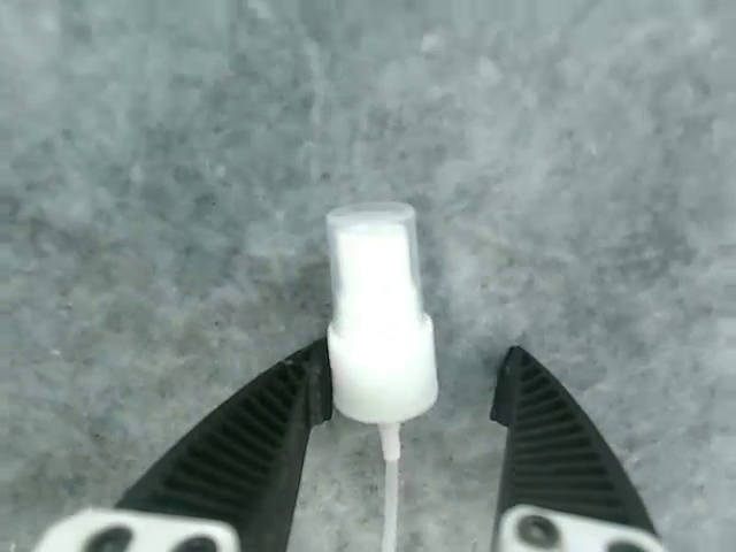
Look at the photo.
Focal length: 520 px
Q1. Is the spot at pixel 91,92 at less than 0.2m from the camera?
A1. yes

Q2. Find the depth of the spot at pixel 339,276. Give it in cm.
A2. approx. 10.7cm

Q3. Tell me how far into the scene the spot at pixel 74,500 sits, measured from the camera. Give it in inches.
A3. approx. 5.4in

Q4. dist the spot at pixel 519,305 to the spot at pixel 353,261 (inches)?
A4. approx. 1.7in

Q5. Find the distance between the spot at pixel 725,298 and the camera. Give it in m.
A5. approx. 0.123m

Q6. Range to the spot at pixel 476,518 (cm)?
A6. approx. 14.4cm

